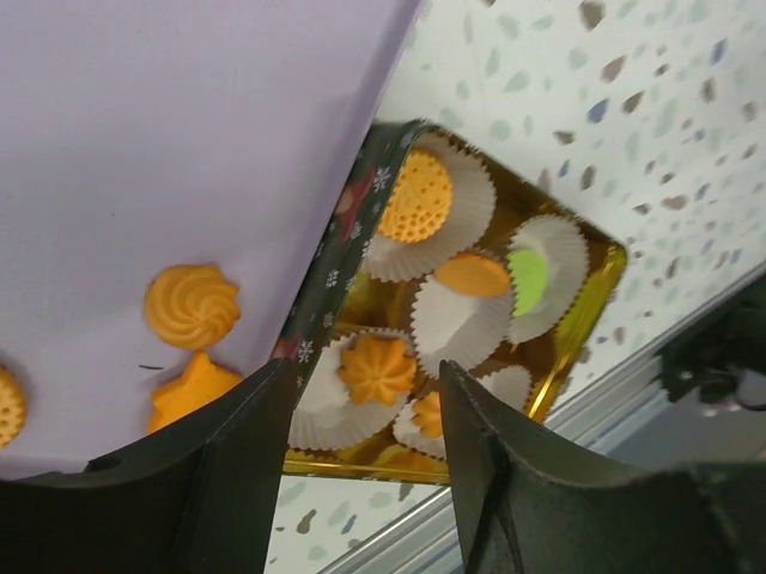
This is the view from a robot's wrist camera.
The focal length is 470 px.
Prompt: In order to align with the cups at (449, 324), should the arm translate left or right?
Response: right

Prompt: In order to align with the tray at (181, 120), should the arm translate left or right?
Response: left

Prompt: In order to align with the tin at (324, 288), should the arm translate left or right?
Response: left

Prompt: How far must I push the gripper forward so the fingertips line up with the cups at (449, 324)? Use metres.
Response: 0.091 metres

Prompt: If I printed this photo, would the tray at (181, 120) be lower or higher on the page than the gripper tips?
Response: higher

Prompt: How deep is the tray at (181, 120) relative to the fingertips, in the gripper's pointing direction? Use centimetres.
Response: 10.0 centimetres

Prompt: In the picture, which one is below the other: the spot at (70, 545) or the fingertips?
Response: the spot at (70, 545)

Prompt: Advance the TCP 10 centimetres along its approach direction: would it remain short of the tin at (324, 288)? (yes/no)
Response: no

